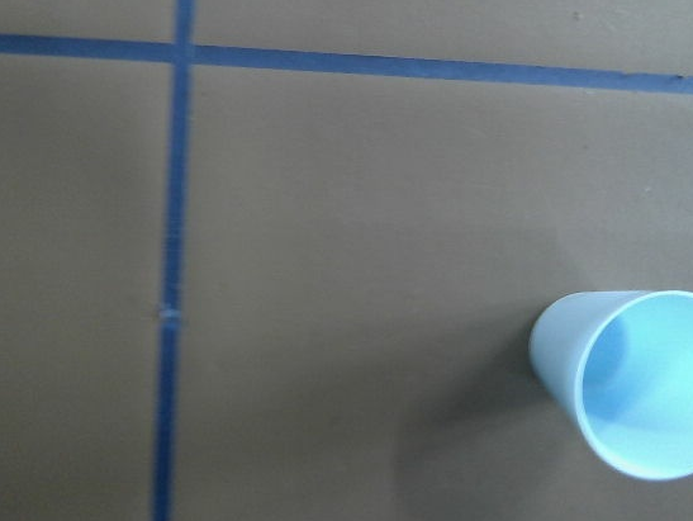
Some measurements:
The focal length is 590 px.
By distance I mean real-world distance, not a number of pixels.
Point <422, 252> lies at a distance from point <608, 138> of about 10.5 centimetres.
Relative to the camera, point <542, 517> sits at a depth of 27.8 centimetres.
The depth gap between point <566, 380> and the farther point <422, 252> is 4.2 centimetres.
